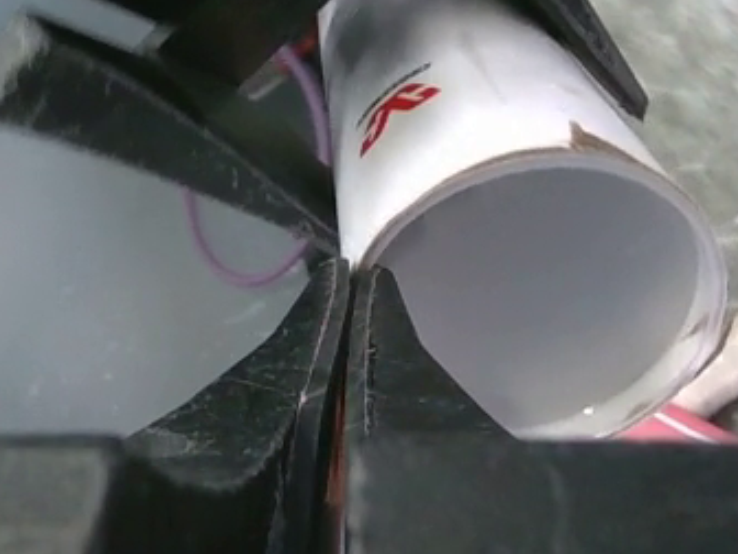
| camera depth of the point at (x=642, y=198) (cm) | 15 |
| the point at (x=170, y=530) camera distance (cm) | 4 |
| the point at (x=681, y=231) camera distance (cm) | 15 |
| estimated depth of the point at (x=143, y=493) (cm) | 4 |
